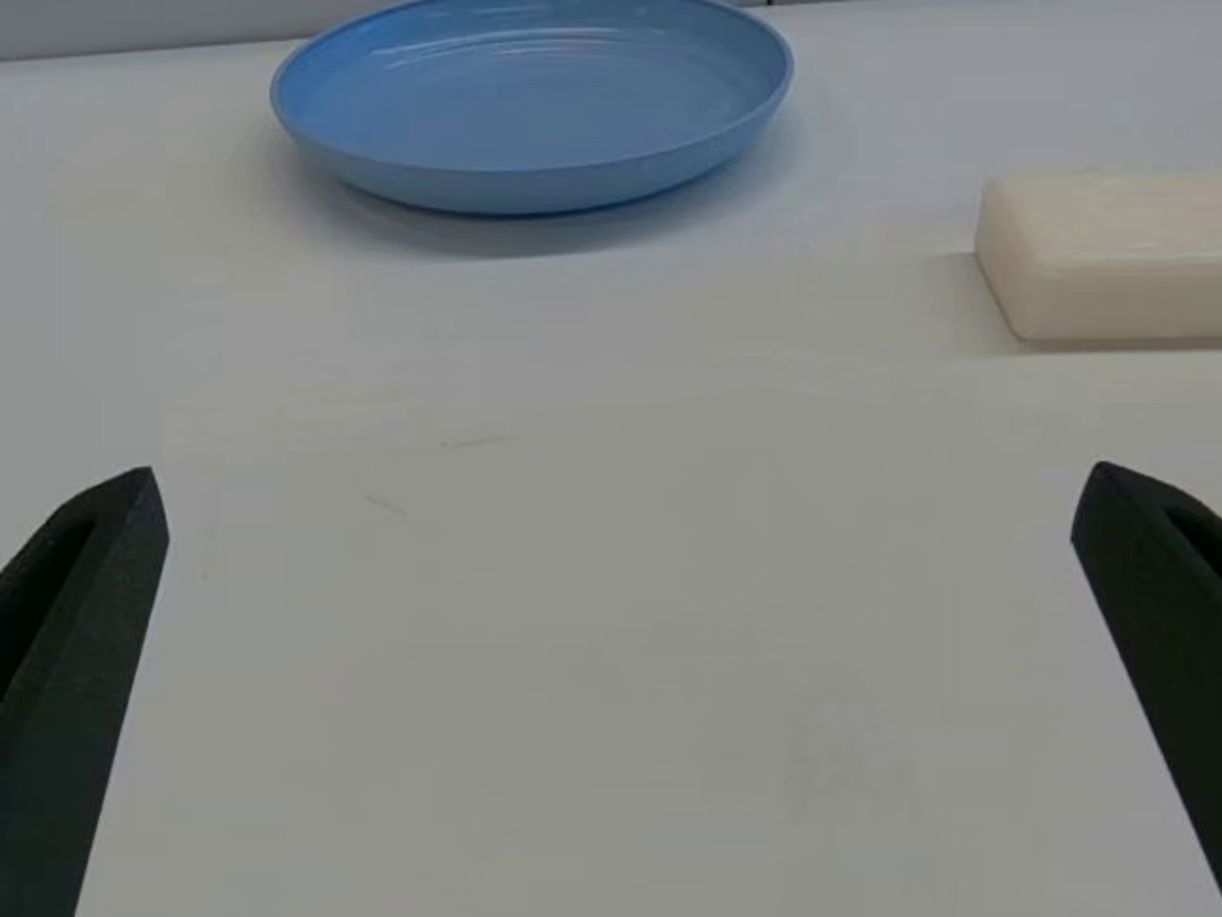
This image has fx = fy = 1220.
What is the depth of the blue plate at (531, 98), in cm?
46.5
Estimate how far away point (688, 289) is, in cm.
38.9
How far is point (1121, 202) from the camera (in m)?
0.356
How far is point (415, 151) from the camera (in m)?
0.473
